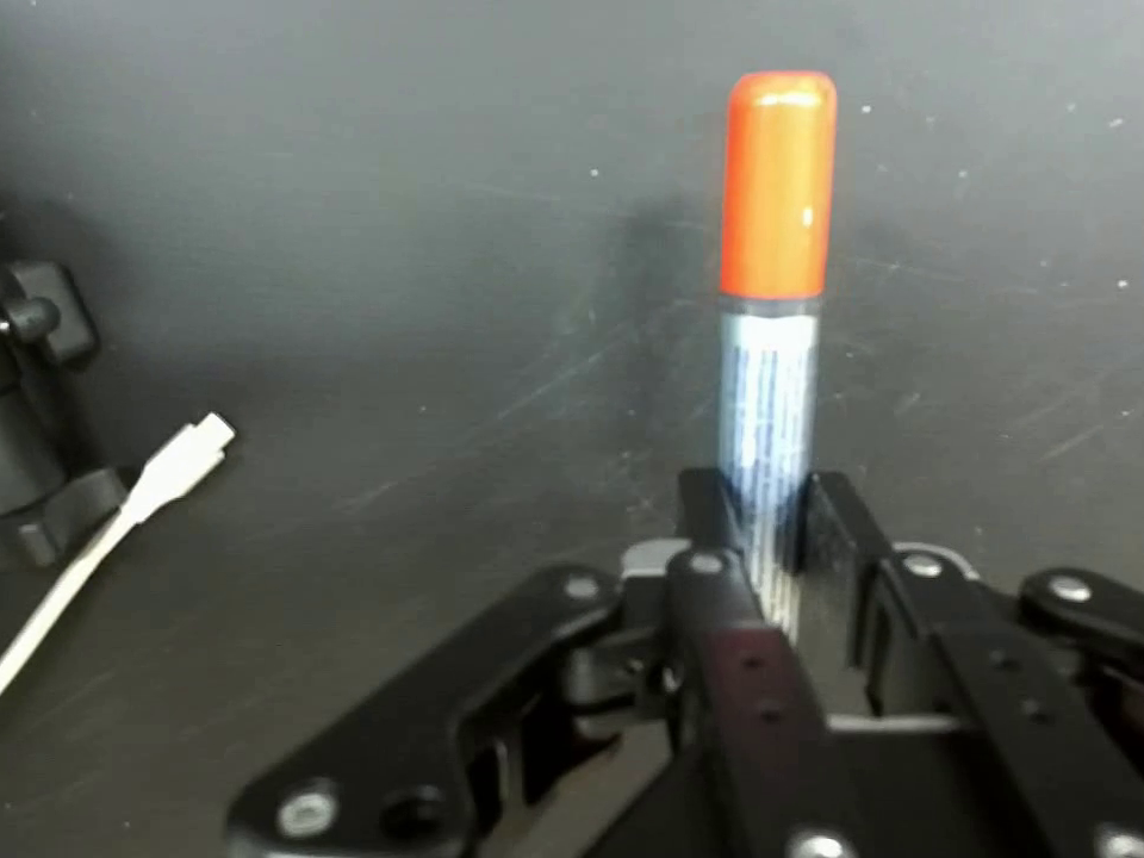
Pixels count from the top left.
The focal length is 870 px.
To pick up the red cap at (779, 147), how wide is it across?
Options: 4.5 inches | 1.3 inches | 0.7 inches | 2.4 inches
0.7 inches
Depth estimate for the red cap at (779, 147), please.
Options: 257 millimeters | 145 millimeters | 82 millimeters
145 millimeters
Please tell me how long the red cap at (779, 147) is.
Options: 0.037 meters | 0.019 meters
0.037 meters
